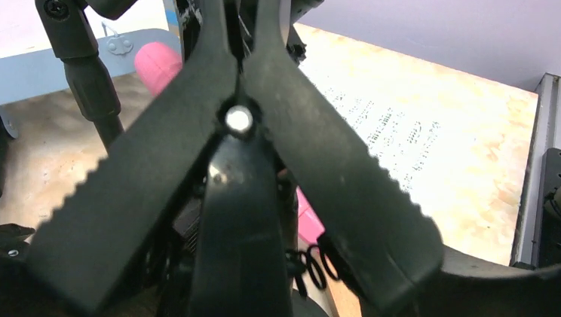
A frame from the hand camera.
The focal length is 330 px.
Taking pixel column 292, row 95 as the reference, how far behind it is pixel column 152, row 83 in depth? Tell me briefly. Roughly 21.3 cm farther from the camera.
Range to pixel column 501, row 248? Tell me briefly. Close to 28.0 cm.
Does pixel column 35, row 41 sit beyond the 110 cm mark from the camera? Nope.
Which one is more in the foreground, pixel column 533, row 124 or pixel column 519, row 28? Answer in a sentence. It looks like pixel column 533, row 124 is nearer.
